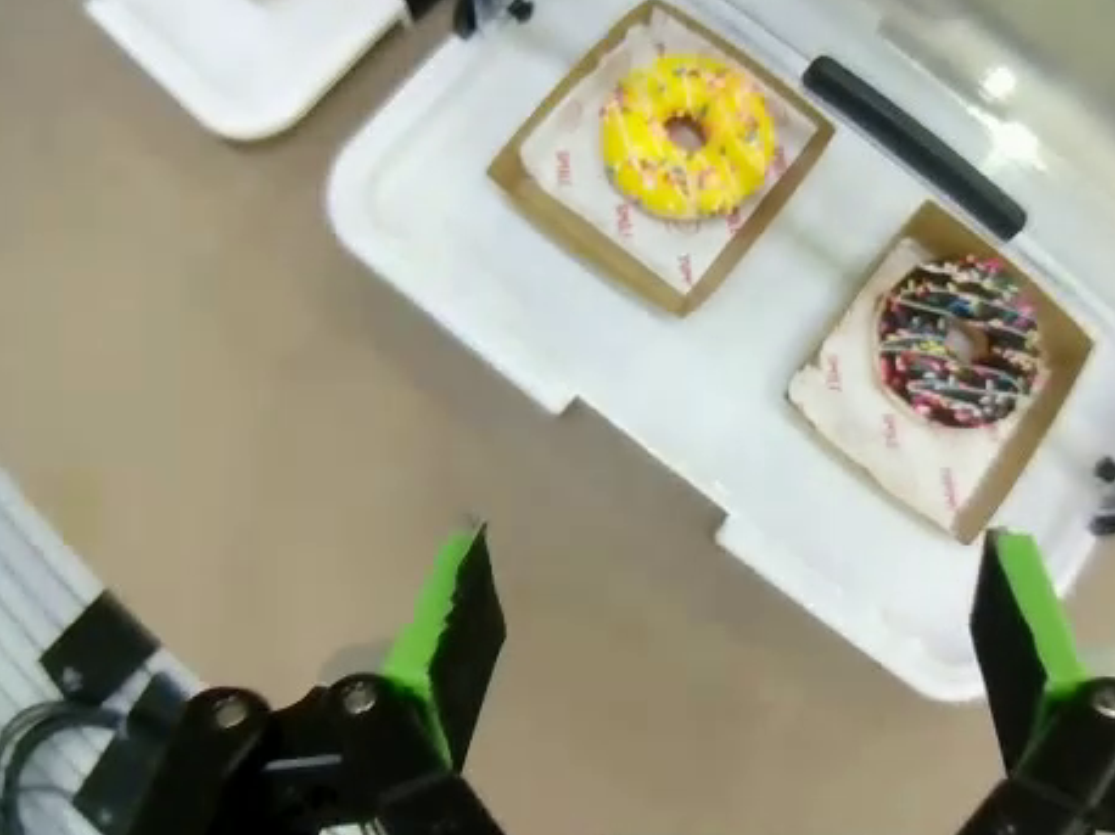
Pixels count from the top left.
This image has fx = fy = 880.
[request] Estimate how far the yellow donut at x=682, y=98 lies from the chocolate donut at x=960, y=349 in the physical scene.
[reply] About 0.202 meters.
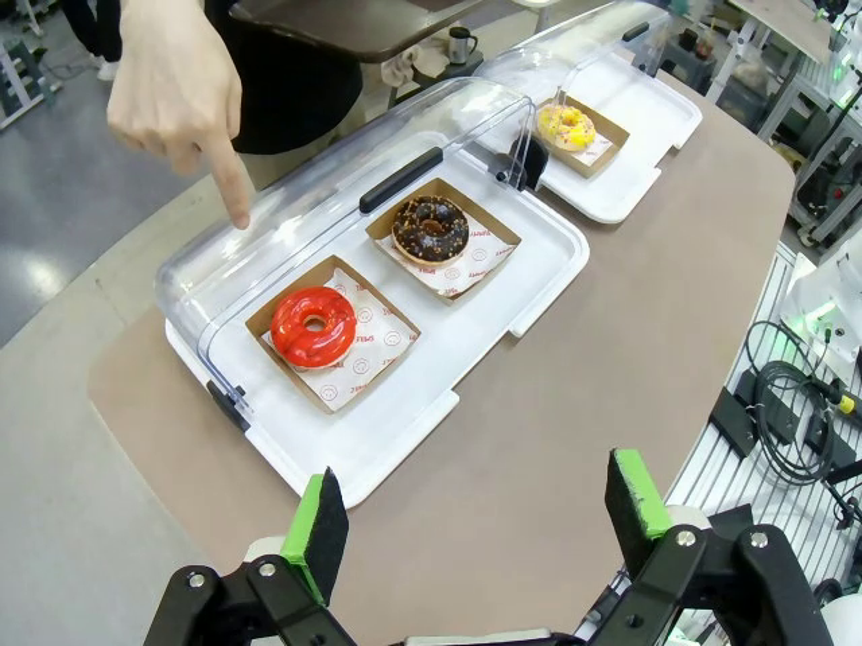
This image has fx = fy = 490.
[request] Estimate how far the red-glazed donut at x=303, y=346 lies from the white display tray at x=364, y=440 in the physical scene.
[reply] About 0.113 meters.
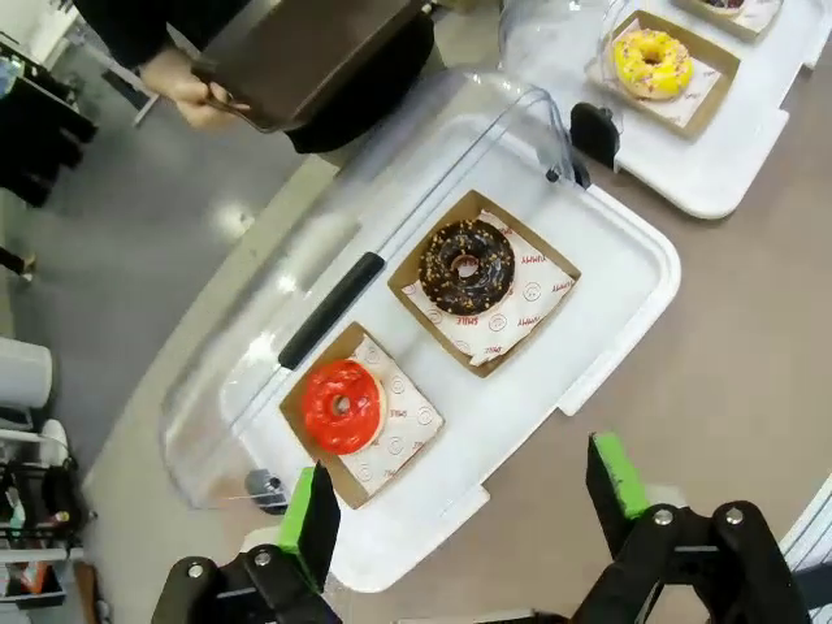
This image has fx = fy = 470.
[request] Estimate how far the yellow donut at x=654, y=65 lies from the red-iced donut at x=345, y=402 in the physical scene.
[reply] About 0.492 meters.
